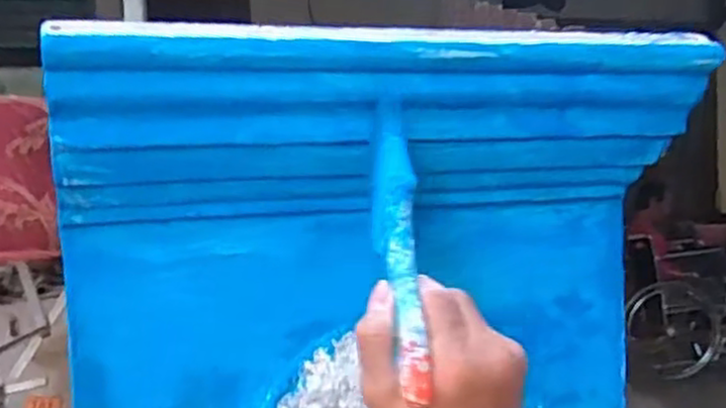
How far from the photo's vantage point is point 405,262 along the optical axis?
0.393 metres

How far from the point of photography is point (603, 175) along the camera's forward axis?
1.937 ft

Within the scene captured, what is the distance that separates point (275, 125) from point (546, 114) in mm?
200

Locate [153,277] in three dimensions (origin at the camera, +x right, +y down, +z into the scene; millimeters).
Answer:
(-143, 50, 502)

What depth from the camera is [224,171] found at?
497 millimetres

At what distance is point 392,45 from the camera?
0.486 meters

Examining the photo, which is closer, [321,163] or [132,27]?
[132,27]

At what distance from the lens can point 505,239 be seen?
57.5cm

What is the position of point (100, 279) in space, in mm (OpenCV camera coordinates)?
(-174, 50, 488)

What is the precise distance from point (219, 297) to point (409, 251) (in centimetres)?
17.5

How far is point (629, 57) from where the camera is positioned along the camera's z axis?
53.2 cm

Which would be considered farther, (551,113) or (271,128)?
(551,113)

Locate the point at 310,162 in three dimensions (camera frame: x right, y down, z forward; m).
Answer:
(-0.036, -0.029, 0.506)

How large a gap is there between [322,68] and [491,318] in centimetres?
23.5

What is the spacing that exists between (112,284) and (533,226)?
31.8 cm

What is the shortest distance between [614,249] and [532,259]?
0.074 m

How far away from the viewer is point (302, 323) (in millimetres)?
530

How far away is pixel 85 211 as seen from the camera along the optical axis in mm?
475

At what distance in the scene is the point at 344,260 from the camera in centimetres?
53.0

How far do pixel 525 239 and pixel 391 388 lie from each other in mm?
261

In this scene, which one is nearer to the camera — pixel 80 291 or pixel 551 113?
pixel 80 291
